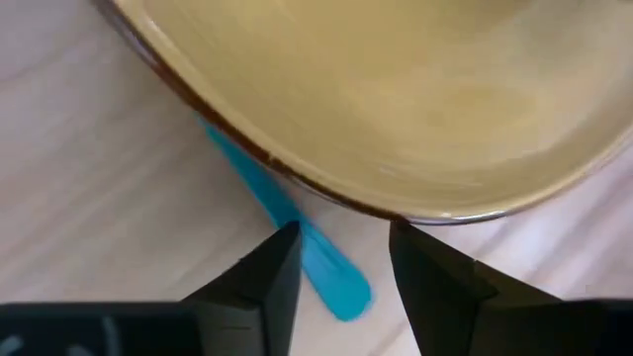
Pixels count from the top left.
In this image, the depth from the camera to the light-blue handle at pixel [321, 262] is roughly 11.6 cm.
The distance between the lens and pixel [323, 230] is 11.2 cm.
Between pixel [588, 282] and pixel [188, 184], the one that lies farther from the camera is pixel [588, 282].
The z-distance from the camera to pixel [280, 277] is 7.0 cm.
